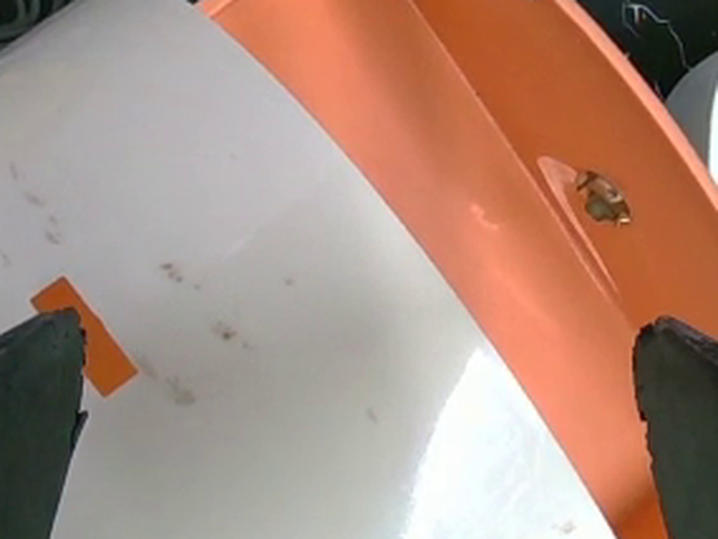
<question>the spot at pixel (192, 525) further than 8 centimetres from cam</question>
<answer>Yes</answer>
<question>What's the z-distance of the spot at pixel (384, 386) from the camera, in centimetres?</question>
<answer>About 17.6 centimetres from the camera.</answer>
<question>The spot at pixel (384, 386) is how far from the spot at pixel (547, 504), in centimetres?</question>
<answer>It comes to 4.1 centimetres.</answer>
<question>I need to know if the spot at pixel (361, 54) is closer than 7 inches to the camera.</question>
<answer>No</answer>
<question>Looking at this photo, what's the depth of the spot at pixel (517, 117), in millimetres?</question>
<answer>Somewhere near 247 millimetres.</answer>
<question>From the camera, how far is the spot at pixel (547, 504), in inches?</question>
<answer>Maybe 7.4 inches.</answer>
